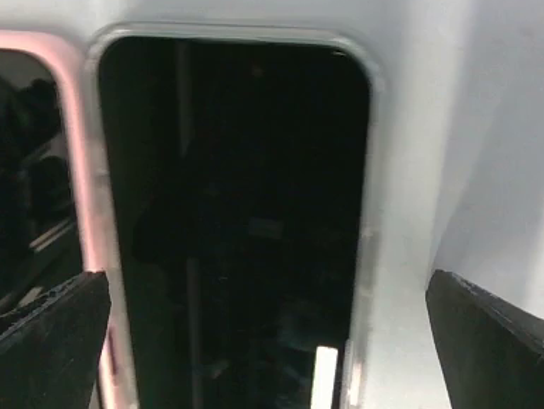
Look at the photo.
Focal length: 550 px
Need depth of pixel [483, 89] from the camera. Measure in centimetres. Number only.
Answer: 13.5
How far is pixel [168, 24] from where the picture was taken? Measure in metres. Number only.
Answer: 0.146
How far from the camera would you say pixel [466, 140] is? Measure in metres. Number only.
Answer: 0.140
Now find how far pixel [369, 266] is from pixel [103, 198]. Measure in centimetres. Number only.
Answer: 8.2
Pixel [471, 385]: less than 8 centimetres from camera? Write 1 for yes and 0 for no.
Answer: 0
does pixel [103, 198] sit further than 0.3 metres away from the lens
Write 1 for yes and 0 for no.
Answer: 0
